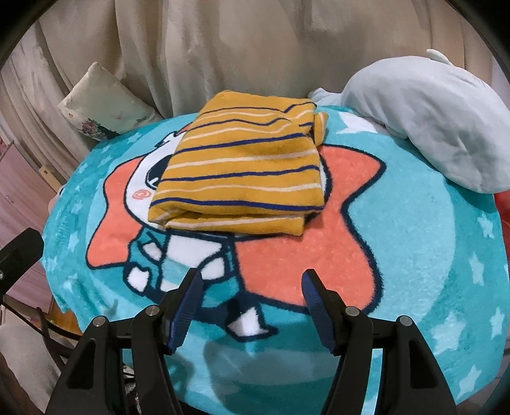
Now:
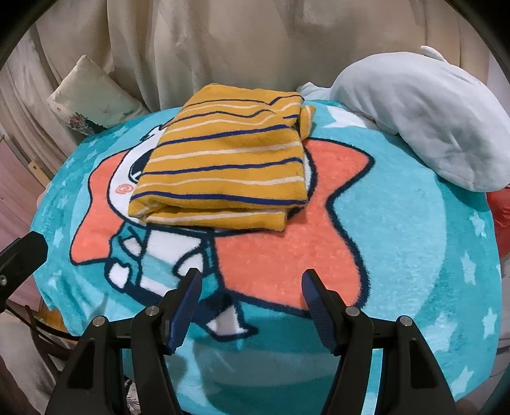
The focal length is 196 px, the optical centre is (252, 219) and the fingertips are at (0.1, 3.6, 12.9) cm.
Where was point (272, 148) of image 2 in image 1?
[289, 156]
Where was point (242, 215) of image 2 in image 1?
[261, 220]
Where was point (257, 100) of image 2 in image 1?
[272, 107]
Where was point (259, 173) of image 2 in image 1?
[278, 180]
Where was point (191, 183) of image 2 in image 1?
[211, 189]
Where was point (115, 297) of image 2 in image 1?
[134, 300]
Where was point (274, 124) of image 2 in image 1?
[291, 133]
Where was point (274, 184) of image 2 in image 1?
[292, 190]
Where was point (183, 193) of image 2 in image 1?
[204, 199]
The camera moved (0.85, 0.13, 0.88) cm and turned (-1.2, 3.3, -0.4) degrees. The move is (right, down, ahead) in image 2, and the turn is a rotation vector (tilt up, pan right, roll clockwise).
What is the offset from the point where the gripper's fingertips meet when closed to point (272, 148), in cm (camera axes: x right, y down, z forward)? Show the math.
Same point in image 1: (289, 156)
Lens distortion: small
With the camera's turn undone = (289, 156) rotated by (1.2, -3.3, 0.4) degrees = (278, 152)
Parallax in x = 278 - 272 = 6 px, too small to triangulate
Depth ~ 19.0 cm
Right of the camera ~ 2.0 cm
Down from the camera ~ -7.2 cm
Offset = (right, down, depth) - fingertips = (2.0, -7.2, 19.0) - (0.1, 3.6, 12.9) = (1.9, -10.8, 6.1) cm
Is that point where the fingertips would close? no
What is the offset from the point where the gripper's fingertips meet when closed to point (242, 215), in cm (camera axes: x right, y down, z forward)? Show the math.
Same point in image 1: (261, 220)
Lens distortion: small
With the camera's turn undone = (261, 220) rotated by (1.2, -3.3, 0.4) degrees = (250, 216)
Parallax in x = 250 - 242 = 8 px, too small to triangulate
Depth ~ 19.5 cm
Right of the camera = (x - centre x) * depth / focal length = (242 - 252) * 19.5 / 196 = -1.0 cm
Down from the camera = (y - centre y) * depth / focal length = (215 - 219) * 19.5 / 196 = -0.4 cm
Offset = (right, down, depth) - fingertips = (-1.0, -0.4, 19.5) - (0.1, 3.6, 12.9) = (-1.1, -4.0, 6.6) cm
Is that point where the fingertips would close? no
